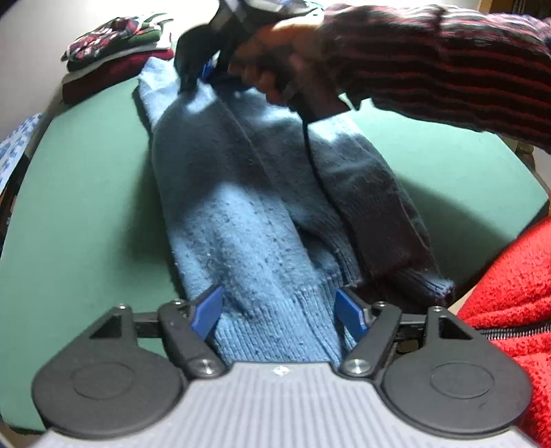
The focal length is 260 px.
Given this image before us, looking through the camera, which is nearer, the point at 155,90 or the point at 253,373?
the point at 253,373

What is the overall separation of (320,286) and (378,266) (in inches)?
1.76

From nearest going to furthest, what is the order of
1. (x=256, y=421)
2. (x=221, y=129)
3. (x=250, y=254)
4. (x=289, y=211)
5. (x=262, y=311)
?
(x=256, y=421)
(x=262, y=311)
(x=250, y=254)
(x=289, y=211)
(x=221, y=129)

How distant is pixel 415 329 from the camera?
0.294 ft

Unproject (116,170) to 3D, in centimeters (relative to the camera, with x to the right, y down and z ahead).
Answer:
(-19.2, -6.8, 24.3)

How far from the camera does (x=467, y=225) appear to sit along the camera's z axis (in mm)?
221

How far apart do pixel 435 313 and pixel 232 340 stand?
0.389 ft

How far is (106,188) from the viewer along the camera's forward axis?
0.229m

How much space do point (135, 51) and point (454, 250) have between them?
2.026ft

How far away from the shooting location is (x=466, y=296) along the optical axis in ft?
0.566

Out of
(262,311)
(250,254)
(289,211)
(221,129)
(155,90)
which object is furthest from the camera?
(155,90)

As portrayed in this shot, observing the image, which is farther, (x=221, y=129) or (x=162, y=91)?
(x=162, y=91)

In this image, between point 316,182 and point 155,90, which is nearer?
point 316,182

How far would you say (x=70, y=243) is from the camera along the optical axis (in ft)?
0.640

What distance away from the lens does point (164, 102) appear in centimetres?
30.9

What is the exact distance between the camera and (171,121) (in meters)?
0.243

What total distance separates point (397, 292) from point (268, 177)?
139 millimetres

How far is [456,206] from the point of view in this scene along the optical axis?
23.5 cm

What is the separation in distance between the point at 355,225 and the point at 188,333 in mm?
146

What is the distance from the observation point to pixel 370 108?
0.325 metres

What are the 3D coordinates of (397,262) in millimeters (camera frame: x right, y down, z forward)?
(83, 24, 173)

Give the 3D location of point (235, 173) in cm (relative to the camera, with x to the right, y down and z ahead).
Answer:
(-4.2, -4.8, 21.2)

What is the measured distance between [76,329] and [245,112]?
284 mm
